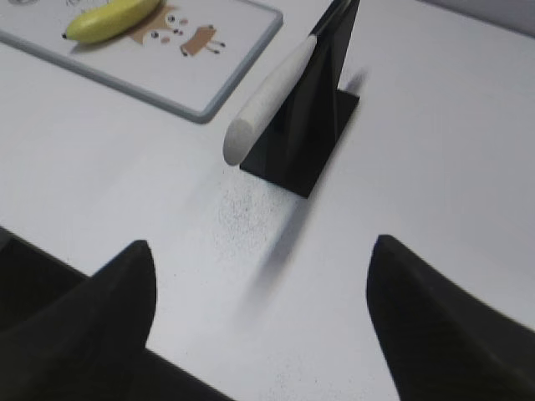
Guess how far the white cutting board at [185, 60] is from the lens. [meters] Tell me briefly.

0.497 metres from the camera.

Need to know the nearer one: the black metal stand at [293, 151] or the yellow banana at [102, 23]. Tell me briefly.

The nearer one is the black metal stand.

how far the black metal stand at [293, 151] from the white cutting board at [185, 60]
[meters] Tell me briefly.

Just about 0.200 metres.

